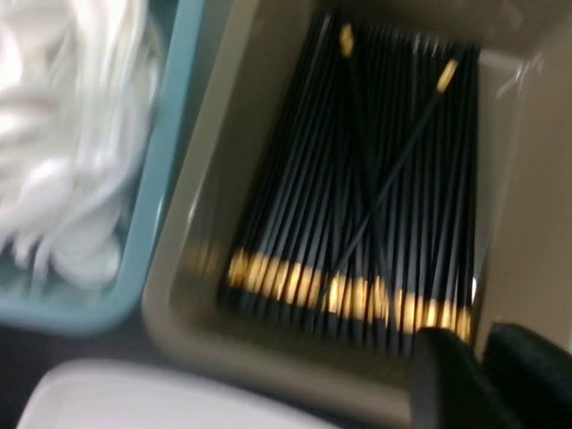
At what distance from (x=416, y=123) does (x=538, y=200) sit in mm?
91

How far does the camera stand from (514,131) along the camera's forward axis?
0.37 m

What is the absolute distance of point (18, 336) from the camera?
35.5 cm

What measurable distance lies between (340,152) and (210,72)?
0.11 meters

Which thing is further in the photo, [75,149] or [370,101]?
[370,101]

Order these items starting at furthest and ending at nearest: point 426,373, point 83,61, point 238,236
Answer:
point 238,236, point 83,61, point 426,373

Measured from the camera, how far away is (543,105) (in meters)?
0.38

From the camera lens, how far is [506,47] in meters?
0.38

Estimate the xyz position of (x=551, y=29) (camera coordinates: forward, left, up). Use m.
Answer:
(0.377, -0.180, 0.126)

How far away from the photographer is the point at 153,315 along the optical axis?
0.27 meters

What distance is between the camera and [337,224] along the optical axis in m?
0.34

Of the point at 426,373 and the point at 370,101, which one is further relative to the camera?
the point at 370,101

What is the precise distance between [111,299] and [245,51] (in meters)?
0.15

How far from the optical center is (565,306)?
0.947 ft

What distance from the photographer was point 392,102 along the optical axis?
1.214 ft

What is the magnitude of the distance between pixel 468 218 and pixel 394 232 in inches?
1.93

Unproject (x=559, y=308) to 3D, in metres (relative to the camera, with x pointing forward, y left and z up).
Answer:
(0.293, -0.146, -0.051)

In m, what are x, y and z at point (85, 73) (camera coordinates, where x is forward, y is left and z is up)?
(0.297, 0.110, 0.077)

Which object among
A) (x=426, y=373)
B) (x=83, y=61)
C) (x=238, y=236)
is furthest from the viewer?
(x=238, y=236)

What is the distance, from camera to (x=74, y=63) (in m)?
0.29

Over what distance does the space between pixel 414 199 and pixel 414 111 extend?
0.06 m

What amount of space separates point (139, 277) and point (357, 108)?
7.27 inches

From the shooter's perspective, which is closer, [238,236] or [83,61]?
[83,61]
